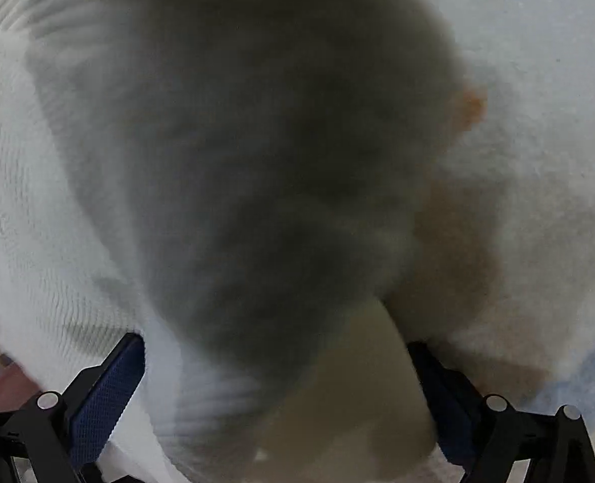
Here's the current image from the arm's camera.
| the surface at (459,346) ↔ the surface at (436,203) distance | 5.4 centimeters |
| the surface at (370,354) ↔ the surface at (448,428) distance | 3.8 centimeters |
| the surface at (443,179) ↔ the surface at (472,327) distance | 5.2 centimeters |
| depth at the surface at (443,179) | 7.9 centimeters |
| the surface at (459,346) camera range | 9.7 centimeters |
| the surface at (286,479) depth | 7.8 centimeters |
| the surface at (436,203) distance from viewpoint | 8.3 centimeters |
